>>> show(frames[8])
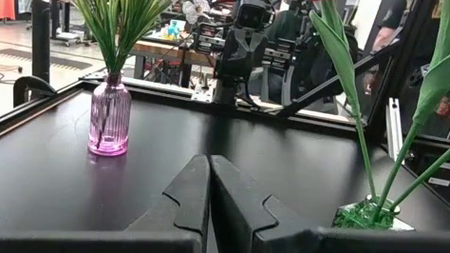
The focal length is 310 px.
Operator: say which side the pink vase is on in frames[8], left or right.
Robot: left
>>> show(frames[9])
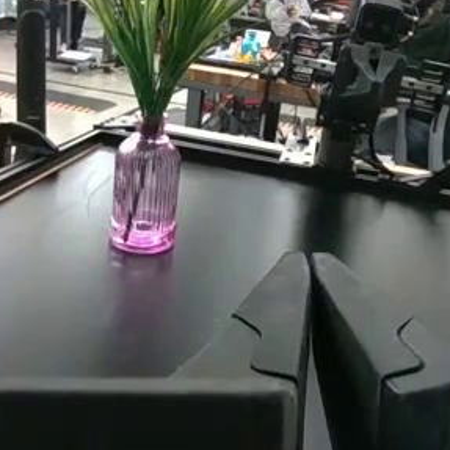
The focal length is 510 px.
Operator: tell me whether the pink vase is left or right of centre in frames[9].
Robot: left
